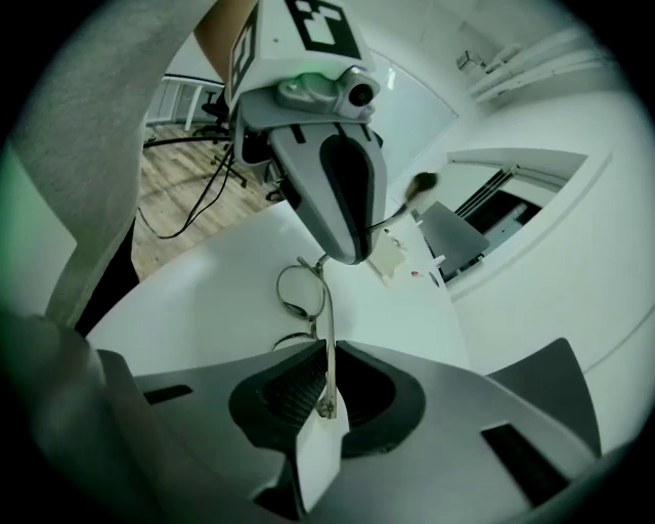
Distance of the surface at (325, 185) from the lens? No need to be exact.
About 9 centimeters.
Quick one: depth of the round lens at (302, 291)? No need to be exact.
About 16 centimeters.
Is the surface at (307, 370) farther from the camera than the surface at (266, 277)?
No.
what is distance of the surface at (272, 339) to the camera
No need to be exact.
About 11 centimeters.
